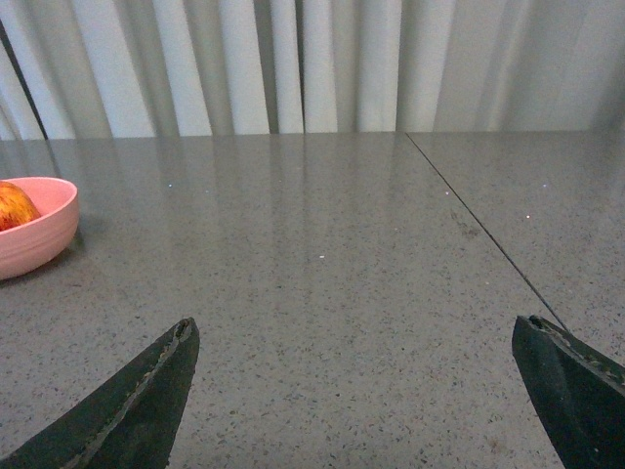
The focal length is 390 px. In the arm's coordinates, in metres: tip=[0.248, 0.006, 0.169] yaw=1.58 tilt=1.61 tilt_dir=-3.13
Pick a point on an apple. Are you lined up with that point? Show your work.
Apple: pixel (18, 210)
Where the gripper would land if lowered vertically: below the picture
Offset right in the picture ≈ -0.267 m
Offset up in the picture ≈ 0.228 m
Picture right, in the arm's axes = (cos(yaw), sin(yaw)) = (cos(1.58), sin(1.58)) = (-0.009, 1.000)
Picture up, in the arm's axes = (-sin(yaw), cos(yaw)) = (-1.000, -0.009)
Move = offset right × picture right + offset up × picture up = -0.267 × (-0.009, 1.000) + 0.228 × (-1.000, -0.009) = (-0.226, -0.269) m
Target = tip + move = (0.248, 0.006) + (-0.226, -0.269) = (0.022, -0.263) m
Length of the move = √((-0.226)² + (-0.269)²) = 0.351 m
Lined up (within 0.02 m)? 0.351 ≥ 0.02, so no
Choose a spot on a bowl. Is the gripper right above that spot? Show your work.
Bowl: pixel (29, 244)
Where the gripper would land if lowered vertically: below the picture
Offset right in the picture ≈ -0.231 m
Offset up in the picture ≈ 0.183 m
Picture right, in the arm's axes = (cos(yaw), sin(yaw)) = (cos(1.58), sin(1.58)) = (-0.009, 1.000)
Picture up, in the arm's axes = (-sin(yaw), cos(yaw)) = (-1.000, -0.009)
Move = offset right × picture right + offset up × picture up = -0.231 × (-0.009, 1.000) + 0.183 × (-1.000, -0.009) = (-0.181, -0.233) m
Target = tip + move = (0.248, 0.006) + (-0.181, -0.233) = (0.067, -0.227) m
Length of the move = √((-0.181)² + (-0.233)²) = 0.295 m
Lined up (within 0.02 m)? 0.295 ≥ 0.02, so no
